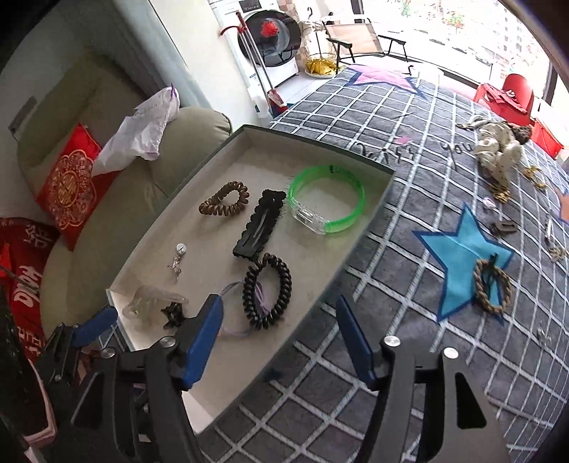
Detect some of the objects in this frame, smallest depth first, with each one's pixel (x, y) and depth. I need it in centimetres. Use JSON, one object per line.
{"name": "black spiral hair tie", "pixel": [257, 320], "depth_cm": 17.2}
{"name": "black hair clip", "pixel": [173, 312], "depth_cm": 18.8}
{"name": "green plastic bracelet", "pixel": [320, 225], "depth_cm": 19.5}
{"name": "black hair clip", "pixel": [261, 223], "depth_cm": 21.6}
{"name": "silver earring", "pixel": [175, 267], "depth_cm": 22.6}
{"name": "brown braided hair tie", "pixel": [211, 206], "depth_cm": 22.9}
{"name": "shallow white box", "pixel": [187, 253], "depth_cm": 23.3}

